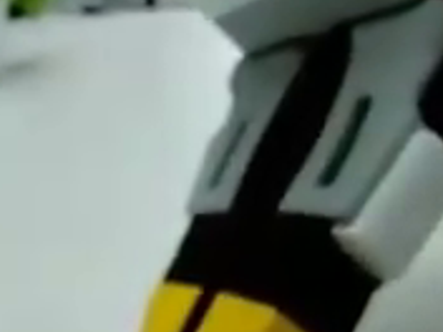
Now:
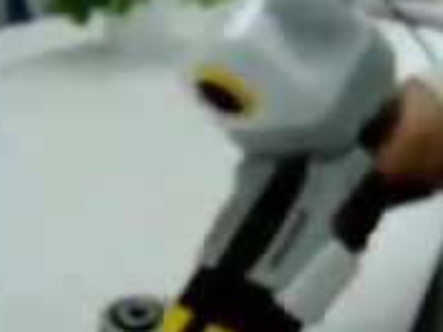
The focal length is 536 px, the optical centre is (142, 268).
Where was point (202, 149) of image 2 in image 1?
[90, 170]
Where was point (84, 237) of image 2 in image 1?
out of view
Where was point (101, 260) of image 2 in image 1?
out of view
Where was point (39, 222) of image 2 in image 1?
out of view
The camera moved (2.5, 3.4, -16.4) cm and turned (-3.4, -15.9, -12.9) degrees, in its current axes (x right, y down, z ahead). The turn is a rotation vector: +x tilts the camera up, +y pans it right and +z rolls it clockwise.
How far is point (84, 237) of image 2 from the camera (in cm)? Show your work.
In image 1: out of view, so can't triangulate
Estimated depth ≈ 39.3 cm
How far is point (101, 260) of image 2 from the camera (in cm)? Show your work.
In image 1: out of view, so can't triangulate
Estimated depth ≈ 36.8 cm
